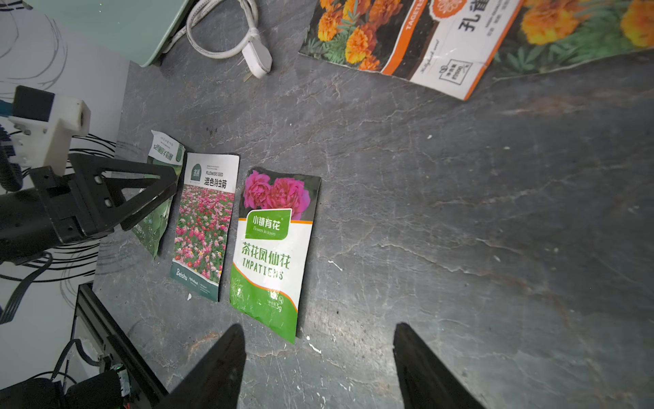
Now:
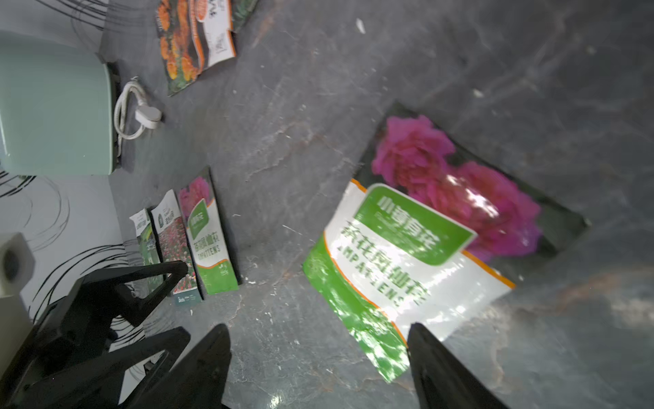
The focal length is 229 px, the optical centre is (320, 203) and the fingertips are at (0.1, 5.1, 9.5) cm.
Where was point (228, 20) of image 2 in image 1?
[490, 53]
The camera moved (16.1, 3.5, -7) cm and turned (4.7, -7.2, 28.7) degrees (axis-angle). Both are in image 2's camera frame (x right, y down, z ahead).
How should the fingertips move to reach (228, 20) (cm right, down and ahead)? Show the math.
Same point in image 1: (490, 53)
Lens distortion: small
Corrected for the turn = (490, 53) rotated by (-4.7, 7.2, -28.7) degrees = (430, -2)
Parallax in x = 430 - 228 = 202 px
Pixels from centre = 430 - 320 = 110 px
Depth = (focal length * move right - pixels from centre * move ahead) / parallax = (229 * 16.1 - 110 * (-7)) / 202 = (3686.9 - (-770)) / 202 = 4456.9 / 202 = 22.1 cm
Right of the camera: about -8.8 cm
Down from the camera: about -16.5 cm
From the fingertips = (right, down, depth) - fingertips = (-8.8, -16.5, 22.1) - (0.1, 5.1, 9.5) = (-8.9, -21.6, 12.6) cm
Would closing now pinch that exact spot? no
